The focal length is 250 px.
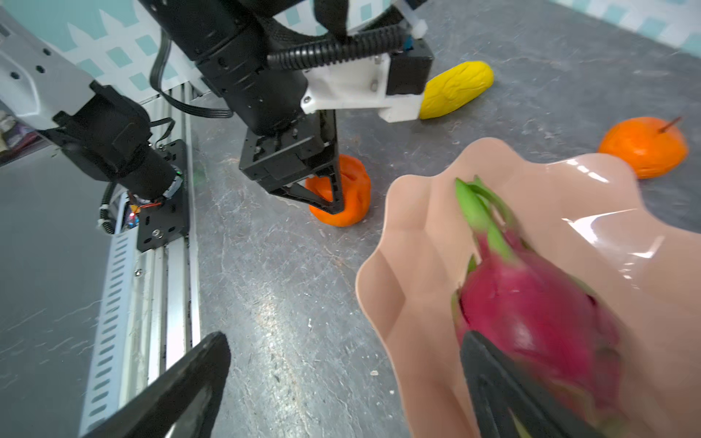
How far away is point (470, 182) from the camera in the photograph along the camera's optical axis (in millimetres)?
245

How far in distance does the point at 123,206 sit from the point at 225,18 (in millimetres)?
400

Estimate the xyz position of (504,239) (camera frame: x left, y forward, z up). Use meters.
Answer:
(-0.122, 0.186, -0.022)

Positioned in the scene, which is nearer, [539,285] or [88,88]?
[539,285]

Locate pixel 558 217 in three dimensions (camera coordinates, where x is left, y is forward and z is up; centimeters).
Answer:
(-20.1, 23.0, -0.8)

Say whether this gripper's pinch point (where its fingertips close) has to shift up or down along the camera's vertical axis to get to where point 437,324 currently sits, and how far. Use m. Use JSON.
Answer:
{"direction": "down", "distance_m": 0.044}

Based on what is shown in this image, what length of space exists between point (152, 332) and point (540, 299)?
369 millimetres

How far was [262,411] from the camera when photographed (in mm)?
222

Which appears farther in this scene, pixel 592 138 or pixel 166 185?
pixel 166 185

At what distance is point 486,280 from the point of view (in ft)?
0.551

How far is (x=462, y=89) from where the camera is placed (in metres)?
0.330

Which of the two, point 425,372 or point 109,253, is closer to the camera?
point 425,372

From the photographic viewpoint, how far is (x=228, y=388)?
0.774ft

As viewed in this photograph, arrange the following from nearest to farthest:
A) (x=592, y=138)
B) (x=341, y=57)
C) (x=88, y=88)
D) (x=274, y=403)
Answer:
(x=341, y=57)
(x=274, y=403)
(x=88, y=88)
(x=592, y=138)

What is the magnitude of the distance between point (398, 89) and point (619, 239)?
21.7cm

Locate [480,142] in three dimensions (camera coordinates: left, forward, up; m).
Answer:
(-0.132, 0.238, 0.060)

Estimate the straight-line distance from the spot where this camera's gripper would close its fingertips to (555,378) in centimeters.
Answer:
11.6

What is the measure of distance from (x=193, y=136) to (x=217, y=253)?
258 millimetres

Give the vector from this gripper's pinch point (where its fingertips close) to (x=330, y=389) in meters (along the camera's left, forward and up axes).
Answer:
(0.011, 0.126, -0.101)

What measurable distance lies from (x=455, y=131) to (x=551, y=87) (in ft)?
0.500

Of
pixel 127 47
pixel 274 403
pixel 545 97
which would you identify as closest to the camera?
pixel 274 403

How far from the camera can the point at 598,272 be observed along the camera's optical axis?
0.207 meters

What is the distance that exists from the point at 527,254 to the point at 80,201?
0.628 m

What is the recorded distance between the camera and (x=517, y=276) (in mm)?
155

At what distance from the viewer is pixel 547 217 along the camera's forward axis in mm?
234

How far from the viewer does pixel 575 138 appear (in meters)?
0.299

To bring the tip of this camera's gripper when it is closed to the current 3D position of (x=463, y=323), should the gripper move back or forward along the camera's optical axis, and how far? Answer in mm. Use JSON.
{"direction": "forward", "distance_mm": 71}
